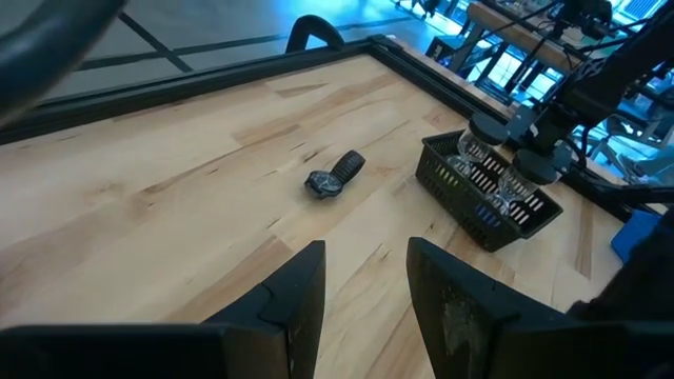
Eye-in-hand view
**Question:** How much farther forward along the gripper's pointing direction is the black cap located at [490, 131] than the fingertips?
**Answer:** About 270 mm

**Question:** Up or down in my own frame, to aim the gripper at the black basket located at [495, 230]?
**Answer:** Down

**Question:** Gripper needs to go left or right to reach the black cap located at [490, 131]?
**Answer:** Right

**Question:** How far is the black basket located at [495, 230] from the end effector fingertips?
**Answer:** About 297 mm

